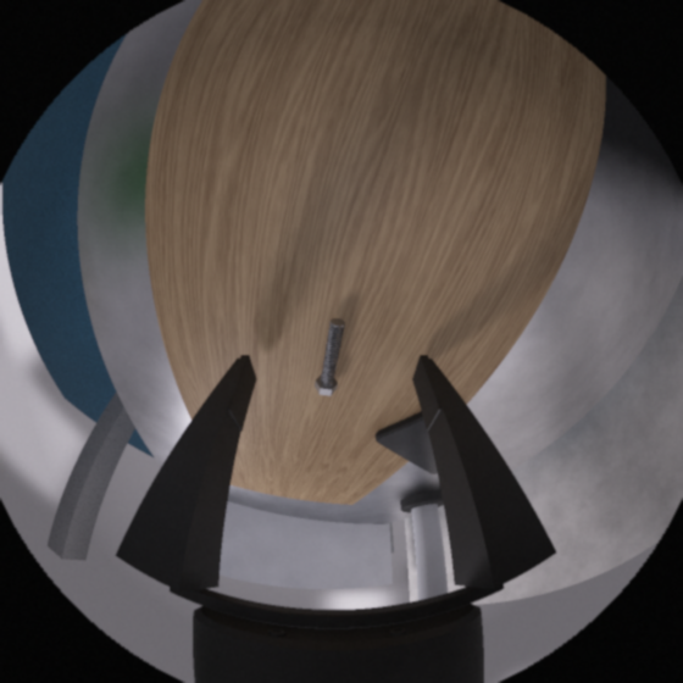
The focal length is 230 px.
Find which of the bolt and the phone is closer to the robot's fingertips. Answer: the bolt
How far away from the fingertips is the spot at <206, 355> in millimetres? No need to be exact. Answer: approx. 89 mm
From the camera, how far is the spot at <281, 90> in millimetres? No need to be exact. Answer: approx. 54 mm
The gripper must shift which way to line up with the spot at <456, 283>, left or right? Answer: right
How far ahead, along the approach direction, is the spot at <456, 283> from the gripper fingers in millimetres? No need to be exact. Answer: approx. 8 mm
